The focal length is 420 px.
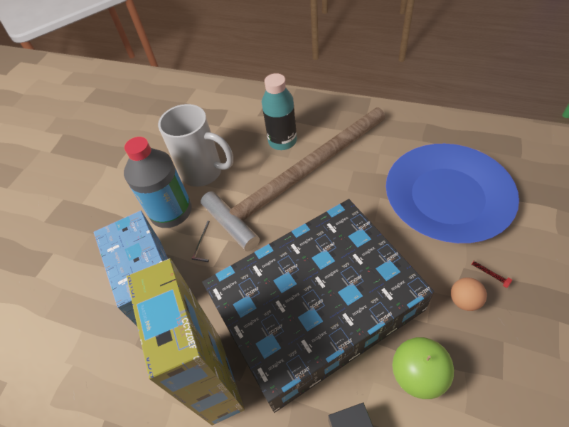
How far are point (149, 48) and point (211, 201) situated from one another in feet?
4.26

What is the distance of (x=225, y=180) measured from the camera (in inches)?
26.70

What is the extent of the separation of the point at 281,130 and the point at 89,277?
1.171 feet

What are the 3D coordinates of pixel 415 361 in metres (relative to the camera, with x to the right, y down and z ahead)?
(0.136, 0.152, 0.437)

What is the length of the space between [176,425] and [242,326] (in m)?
0.13

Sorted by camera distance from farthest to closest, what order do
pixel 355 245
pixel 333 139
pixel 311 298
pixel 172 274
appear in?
1. pixel 333 139
2. pixel 355 245
3. pixel 311 298
4. pixel 172 274

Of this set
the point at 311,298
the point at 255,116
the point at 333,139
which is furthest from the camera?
the point at 255,116

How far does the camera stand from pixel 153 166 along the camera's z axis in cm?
55.0

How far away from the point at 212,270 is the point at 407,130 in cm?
39.3

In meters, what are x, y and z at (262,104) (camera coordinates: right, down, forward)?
(-0.033, -0.167, 0.646)

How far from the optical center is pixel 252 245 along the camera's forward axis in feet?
1.94

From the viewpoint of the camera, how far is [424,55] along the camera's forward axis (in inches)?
73.32

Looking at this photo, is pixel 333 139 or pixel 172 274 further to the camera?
pixel 333 139

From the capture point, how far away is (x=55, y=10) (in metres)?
1.45

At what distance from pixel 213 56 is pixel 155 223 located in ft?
5.16

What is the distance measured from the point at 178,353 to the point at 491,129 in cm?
61.0

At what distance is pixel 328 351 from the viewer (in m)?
0.45

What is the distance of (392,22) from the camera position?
203.1 centimetres

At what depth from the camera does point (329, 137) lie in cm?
71.2

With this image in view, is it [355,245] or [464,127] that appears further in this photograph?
[464,127]

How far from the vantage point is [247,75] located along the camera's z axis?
74.54 inches

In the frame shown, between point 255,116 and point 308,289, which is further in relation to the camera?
point 255,116

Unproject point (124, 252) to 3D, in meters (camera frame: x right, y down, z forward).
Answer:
(-0.197, 0.048, 0.522)
